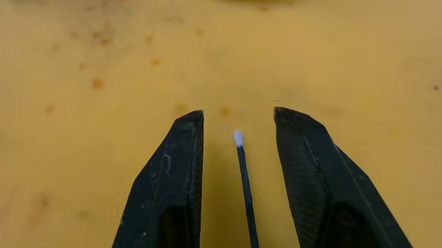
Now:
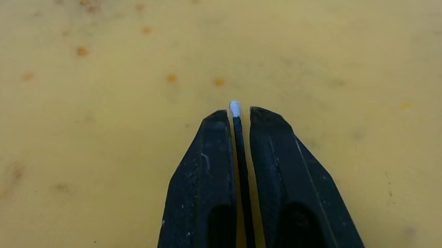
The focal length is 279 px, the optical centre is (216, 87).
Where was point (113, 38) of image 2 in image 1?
[126, 70]
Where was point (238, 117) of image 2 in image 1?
[242, 147]
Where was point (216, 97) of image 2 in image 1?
[222, 126]
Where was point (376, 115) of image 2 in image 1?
[369, 142]
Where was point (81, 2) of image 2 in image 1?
[94, 35]
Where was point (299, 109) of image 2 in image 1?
hidden
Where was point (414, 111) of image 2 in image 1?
[403, 137]
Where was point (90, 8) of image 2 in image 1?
[103, 40]
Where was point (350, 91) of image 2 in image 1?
[345, 119]
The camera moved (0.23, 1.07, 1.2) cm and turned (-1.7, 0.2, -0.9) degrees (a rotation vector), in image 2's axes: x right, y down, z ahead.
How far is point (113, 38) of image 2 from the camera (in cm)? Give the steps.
In image 1: (126, 70)
Lens distortion: small
Corrected for the turn = (126, 70) rotated by (1.7, -0.2, 0.9) degrees = (125, 60)
Shift in y = 60 - 38 = 22 px
Pixels from centre = 60 - 87 = -27 px
Depth = (focal length * move down - pixels from centre * move ahead) / shift = (279 * 1.07 - (-27) * 1.2) / 22 = (298.53 - (-32.4)) / 22 = 330.93 / 22 = 15.0 cm
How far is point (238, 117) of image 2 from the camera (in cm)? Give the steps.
In image 1: (242, 147)
Lens distortion: small
Corrected for the turn = (242, 147) rotated by (1.7, -0.2, 0.9) degrees = (240, 139)
Shift in y = 139 - 117 = 22 px
Pixels from centre = 139 - 87 = 52 px
Depth = (focal length * move down - pixels from centre * move ahead) / shift = (279 * 1.07 - 52 * 1.2) / 22 = (298.53 - 62.4) / 22 = 236.13 / 22 = 10.7 cm
